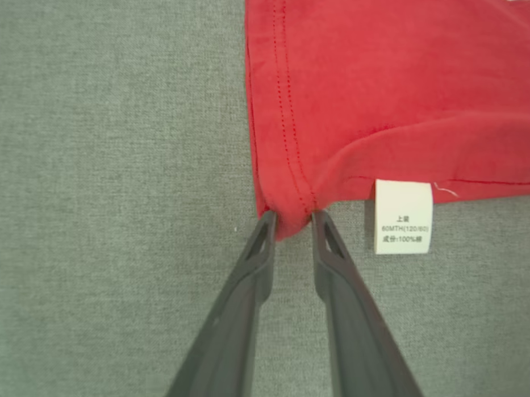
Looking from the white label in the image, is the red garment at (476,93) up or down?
Up.

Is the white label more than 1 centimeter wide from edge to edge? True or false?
True.

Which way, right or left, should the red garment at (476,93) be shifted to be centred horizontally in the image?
Left.

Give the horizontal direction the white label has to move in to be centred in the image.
Left.

